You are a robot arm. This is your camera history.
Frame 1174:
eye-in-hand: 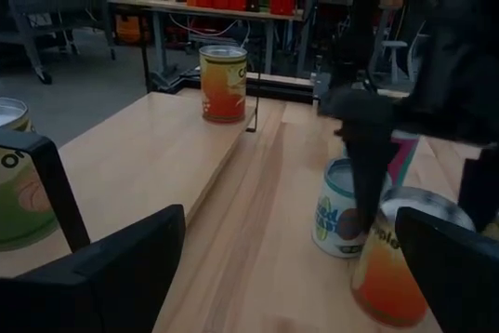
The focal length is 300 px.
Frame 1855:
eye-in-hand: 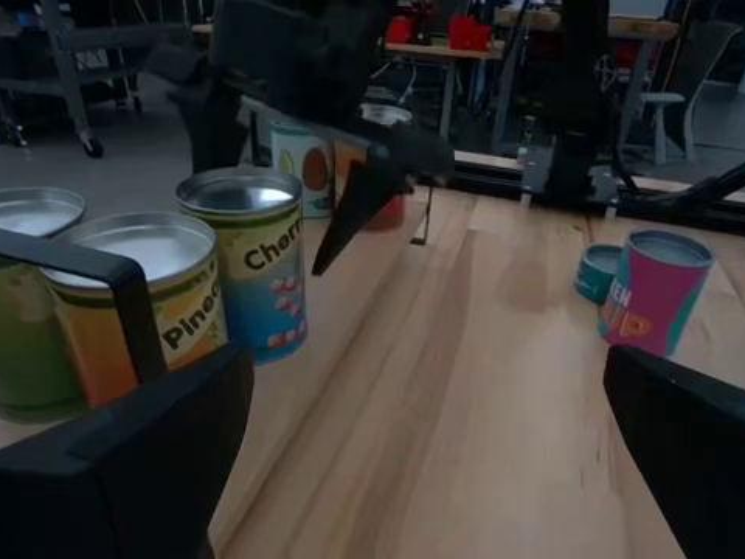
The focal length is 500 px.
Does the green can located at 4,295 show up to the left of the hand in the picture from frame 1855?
yes
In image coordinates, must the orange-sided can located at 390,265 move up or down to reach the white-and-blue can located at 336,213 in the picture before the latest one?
up
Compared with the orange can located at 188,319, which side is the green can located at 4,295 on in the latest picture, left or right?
left
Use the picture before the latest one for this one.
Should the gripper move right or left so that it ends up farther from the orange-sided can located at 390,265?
left
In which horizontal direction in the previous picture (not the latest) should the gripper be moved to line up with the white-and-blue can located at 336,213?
right
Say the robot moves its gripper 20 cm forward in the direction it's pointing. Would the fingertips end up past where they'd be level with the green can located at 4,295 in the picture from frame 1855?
yes
